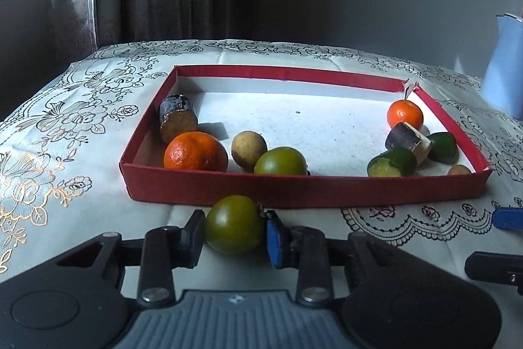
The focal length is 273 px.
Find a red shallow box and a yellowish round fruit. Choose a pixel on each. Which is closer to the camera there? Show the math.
Red shallow box: pixel (302, 191), depth ≈ 16.4 cm
Yellowish round fruit: pixel (249, 146), depth ≈ 19.2 cm
Comparison: 16.4 < 19.2
Closer: red shallow box
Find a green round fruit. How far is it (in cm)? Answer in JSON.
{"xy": [234, 224], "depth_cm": 13.4}
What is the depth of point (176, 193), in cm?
16.9
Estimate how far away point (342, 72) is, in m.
0.308
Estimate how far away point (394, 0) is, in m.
0.878
